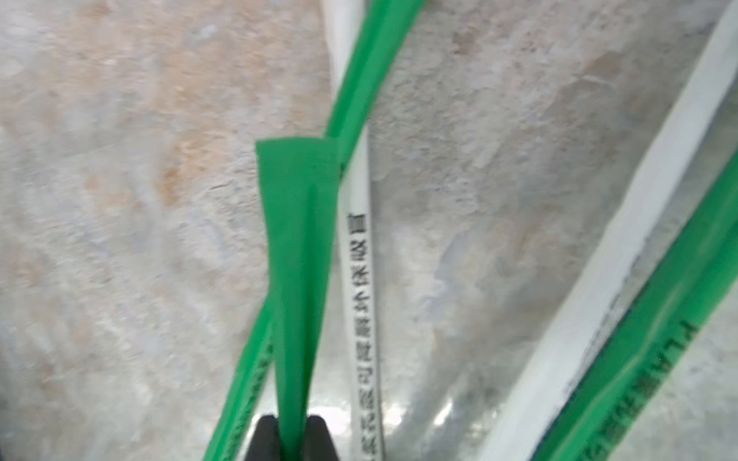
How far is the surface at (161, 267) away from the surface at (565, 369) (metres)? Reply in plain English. Straight-line distance, the surface at (161, 267) to the surface at (565, 369): 0.134 m.
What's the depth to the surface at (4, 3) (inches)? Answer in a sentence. The distance from the camera to the surface at (4, 3) is 5.5 in.
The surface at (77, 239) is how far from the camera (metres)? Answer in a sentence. In this image, the depth of the surface at (77, 239) is roughly 0.158 m.
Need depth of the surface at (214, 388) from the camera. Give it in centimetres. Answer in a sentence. From the lens, the surface at (214, 388) is about 16.3 cm away.
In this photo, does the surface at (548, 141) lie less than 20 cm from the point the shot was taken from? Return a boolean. True
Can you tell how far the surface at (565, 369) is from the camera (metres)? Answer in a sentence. The surface at (565, 369) lies at roughly 0.136 m from the camera.
